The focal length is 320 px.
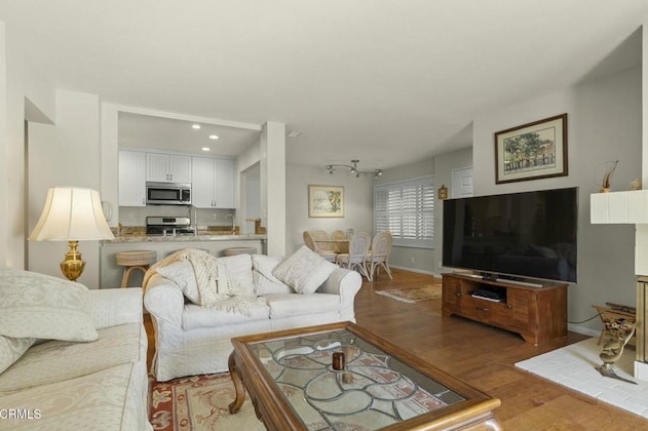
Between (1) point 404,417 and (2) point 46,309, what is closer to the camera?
(1) point 404,417

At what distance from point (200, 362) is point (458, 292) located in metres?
2.65

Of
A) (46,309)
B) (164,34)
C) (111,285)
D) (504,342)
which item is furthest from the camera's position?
(111,285)

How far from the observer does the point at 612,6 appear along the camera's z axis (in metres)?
2.01

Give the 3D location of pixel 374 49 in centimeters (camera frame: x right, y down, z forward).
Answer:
(39, -127, 249)

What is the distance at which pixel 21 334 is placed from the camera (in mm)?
1353

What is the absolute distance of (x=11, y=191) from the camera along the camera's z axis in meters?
2.36

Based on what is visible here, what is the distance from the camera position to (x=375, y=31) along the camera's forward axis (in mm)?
2248

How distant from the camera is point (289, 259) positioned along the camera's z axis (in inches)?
125

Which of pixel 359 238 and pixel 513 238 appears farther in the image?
pixel 359 238

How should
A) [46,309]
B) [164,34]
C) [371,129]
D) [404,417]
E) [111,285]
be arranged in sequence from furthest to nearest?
1. [371,129]
2. [111,285]
3. [164,34]
4. [46,309]
5. [404,417]

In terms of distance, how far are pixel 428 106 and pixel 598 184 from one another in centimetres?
180

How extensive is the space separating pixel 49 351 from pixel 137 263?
2.09m

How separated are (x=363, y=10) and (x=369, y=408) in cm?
217

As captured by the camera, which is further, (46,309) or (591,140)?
(591,140)

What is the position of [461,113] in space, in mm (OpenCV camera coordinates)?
(1661, -1234, 3911)

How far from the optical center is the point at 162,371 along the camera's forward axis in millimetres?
2184

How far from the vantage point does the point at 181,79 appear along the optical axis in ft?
9.86

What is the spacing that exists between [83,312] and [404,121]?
3876mm

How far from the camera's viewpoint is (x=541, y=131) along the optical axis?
3.43 metres

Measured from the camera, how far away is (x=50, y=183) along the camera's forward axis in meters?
3.23

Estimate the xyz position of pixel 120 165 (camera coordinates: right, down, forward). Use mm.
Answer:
(-3418, -839, 5482)

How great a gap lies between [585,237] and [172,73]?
416 cm
